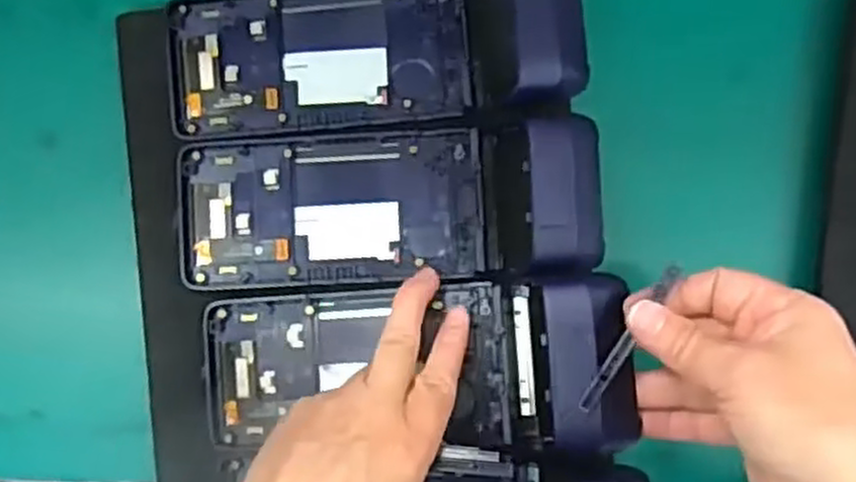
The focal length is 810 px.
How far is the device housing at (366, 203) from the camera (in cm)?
42.5
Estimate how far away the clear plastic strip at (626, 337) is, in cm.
34.2
